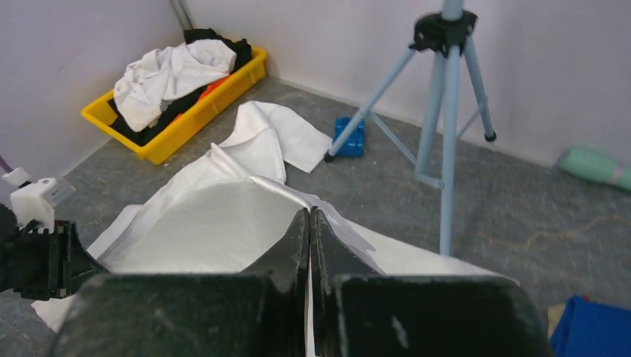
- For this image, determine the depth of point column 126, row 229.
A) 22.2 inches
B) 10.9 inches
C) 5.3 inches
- A) 22.2 inches
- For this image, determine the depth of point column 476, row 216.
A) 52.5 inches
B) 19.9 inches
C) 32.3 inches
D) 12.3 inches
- B) 19.9 inches
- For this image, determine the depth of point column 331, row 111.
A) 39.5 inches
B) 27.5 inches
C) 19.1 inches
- B) 27.5 inches
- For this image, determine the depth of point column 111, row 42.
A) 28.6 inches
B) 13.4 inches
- A) 28.6 inches
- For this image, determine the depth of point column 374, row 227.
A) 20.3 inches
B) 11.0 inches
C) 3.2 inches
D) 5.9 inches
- A) 20.3 inches
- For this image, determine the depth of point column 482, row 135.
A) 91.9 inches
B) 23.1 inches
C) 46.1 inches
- B) 23.1 inches
